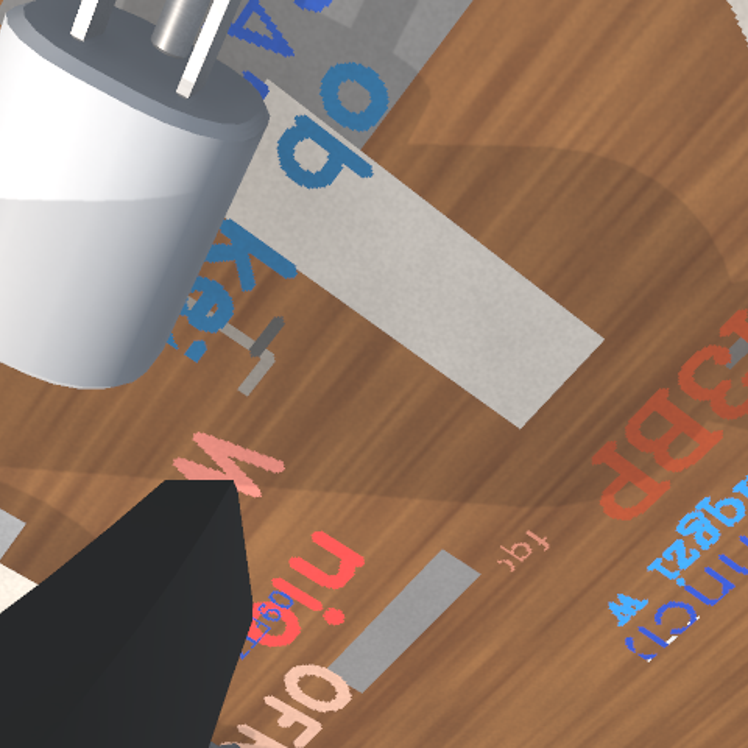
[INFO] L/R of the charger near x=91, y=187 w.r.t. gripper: left
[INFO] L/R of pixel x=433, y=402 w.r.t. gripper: left
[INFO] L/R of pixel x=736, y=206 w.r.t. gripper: right
